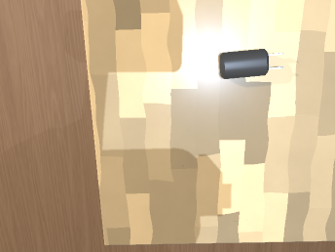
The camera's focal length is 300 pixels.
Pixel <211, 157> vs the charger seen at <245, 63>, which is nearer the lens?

charger seen at <245, 63>

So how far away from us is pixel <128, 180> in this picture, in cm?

32.5

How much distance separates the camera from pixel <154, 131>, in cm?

31.0

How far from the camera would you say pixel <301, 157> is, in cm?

30.6

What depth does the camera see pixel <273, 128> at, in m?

0.301

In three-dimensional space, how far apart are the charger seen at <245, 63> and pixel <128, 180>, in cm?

17.2

